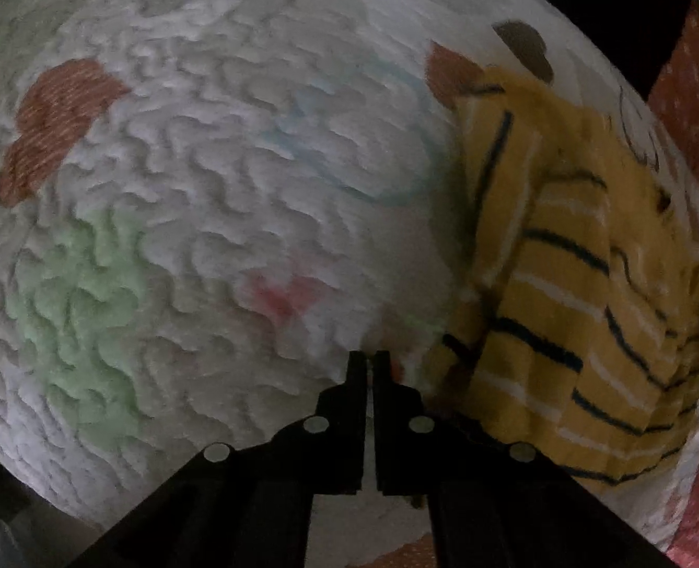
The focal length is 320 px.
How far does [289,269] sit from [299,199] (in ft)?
0.103

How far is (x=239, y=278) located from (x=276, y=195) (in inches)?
1.56

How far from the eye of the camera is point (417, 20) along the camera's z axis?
0.569 ft

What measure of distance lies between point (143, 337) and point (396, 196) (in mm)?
131

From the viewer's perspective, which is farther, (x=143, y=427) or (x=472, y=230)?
(x=472, y=230)

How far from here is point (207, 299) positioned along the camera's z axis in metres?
0.121

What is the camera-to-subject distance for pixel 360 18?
16.1 centimetres

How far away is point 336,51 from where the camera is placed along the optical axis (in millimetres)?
153

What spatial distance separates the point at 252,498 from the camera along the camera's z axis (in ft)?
0.187

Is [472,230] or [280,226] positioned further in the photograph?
[472,230]

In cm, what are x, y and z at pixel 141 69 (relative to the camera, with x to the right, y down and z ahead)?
(-11.7, -11.5, 11.9)

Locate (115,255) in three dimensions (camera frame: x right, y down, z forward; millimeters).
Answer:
(-100, -11, 111)

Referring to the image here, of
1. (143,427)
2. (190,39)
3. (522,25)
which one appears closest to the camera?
(143,427)

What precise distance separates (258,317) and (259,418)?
0.138 feet

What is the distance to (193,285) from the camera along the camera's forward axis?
0.120 metres

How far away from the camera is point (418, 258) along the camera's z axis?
0.493 ft

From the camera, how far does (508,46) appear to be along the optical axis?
0.195m

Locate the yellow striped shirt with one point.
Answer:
(573, 301)
